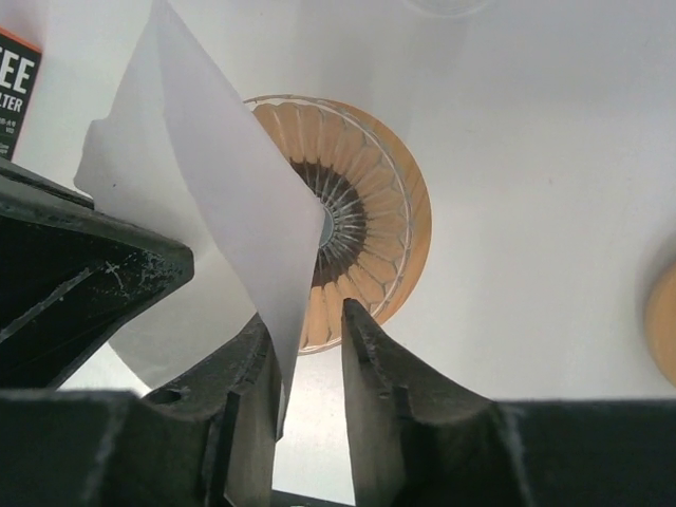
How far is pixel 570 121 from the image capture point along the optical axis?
0.337 meters

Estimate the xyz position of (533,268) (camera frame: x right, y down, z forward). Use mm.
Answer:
(145, 11, 345)

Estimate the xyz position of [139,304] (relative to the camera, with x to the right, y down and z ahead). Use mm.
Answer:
(-58, 15, 129)

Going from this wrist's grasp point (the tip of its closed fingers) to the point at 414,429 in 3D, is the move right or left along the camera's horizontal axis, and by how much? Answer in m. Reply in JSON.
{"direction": "right", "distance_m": 0.017}

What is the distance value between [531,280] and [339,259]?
194 mm

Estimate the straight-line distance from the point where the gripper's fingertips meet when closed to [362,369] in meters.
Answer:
0.059

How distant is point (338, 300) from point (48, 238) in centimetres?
13.9

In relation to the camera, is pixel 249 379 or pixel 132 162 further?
pixel 132 162

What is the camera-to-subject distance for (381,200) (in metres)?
0.212

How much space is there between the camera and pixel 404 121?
347mm

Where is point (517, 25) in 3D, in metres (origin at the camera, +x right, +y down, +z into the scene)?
(0.130, -0.166, 0.336)

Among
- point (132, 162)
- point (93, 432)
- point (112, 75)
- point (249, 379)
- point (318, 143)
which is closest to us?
point (93, 432)

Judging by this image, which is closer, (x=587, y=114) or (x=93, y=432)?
(x=93, y=432)

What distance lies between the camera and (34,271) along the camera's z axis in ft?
0.322

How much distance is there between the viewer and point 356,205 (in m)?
0.214

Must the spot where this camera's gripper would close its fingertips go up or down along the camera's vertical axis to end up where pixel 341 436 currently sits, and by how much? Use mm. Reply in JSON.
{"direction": "down", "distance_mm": 132}

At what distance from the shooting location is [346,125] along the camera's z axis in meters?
0.209

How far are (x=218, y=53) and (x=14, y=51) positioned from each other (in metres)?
0.158

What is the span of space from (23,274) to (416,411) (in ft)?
0.290

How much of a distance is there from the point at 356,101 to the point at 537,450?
1.125 ft

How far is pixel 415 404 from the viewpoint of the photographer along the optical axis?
69 millimetres

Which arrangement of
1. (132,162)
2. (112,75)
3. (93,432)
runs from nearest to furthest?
(93,432), (132,162), (112,75)

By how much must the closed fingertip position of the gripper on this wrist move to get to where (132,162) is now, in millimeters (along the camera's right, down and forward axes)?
(-44, -40, -35)

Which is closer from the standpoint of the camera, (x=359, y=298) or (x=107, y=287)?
(x=107, y=287)

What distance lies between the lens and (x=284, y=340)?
127 millimetres

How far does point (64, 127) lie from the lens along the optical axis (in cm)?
37.2

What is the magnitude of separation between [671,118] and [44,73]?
1.605 ft
